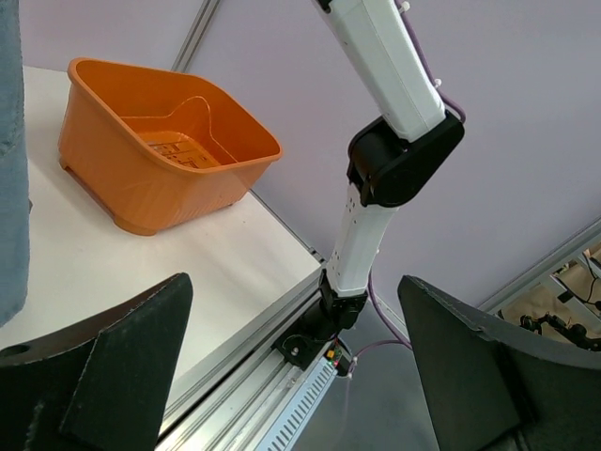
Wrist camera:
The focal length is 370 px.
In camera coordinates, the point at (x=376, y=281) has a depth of 956 millimeters.
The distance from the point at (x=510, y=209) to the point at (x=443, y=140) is 489 millimeters.
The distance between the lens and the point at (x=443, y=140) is 395 millimeters.
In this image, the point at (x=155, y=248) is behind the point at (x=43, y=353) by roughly 545 millimeters.
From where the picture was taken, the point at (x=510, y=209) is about 782 millimeters away.
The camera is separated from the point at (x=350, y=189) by 493 millimeters.
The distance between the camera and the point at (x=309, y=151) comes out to 949 millimeters.
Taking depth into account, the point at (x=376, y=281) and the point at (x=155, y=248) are 568 millimeters apart.
